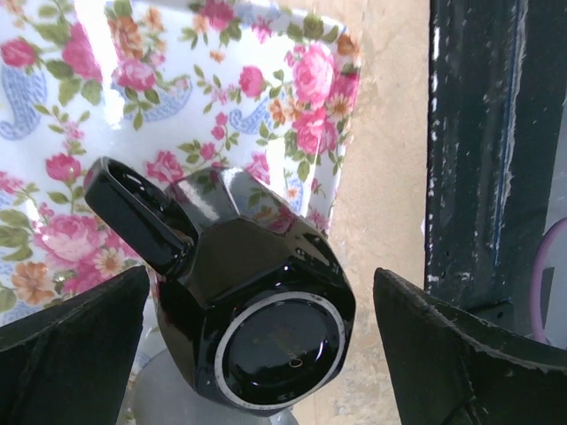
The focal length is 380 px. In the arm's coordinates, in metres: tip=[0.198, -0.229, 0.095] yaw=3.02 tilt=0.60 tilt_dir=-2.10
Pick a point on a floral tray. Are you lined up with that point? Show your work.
Floral tray: at (174, 86)
Spot straight below the gripper: (260, 278)
Gap right in the image ≈ -0.026 m
Gap up in the image ≈ 0.073 m
Image right, in the arm's axes = (cos(yaw), sin(yaw)) = (cos(3.02), sin(3.02)) = (-0.993, 0.121)
Image up, in the arm's axes = (-sin(yaw), cos(yaw)) = (-0.121, -0.993)
Move = gap right × image right + gap up × image up = -0.026 × (-0.993, 0.121) + 0.073 × (-0.121, -0.993) = (0.017, -0.076) m
Target = tip + move = (0.198, -0.229) + (0.017, -0.076) = (0.215, -0.305) m
Distance to move = √(0.017² + (-0.076)²) = 0.078 m
Lined up (within 0.02 m)? 0.078 ≥ 0.02, so no
